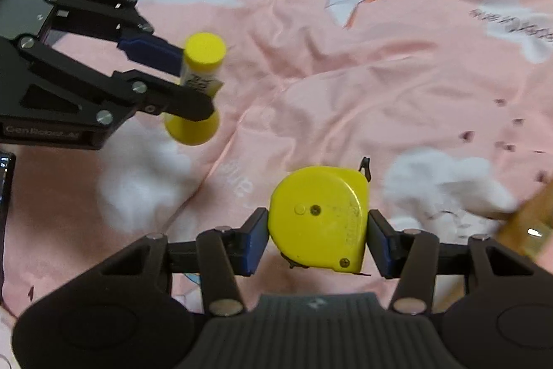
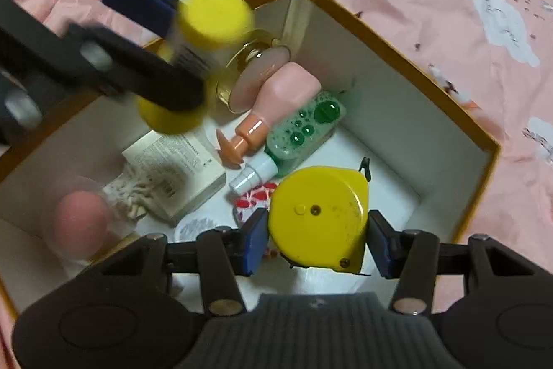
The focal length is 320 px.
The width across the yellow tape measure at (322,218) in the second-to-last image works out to 42 mm.
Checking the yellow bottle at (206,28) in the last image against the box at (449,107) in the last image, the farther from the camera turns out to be the box.
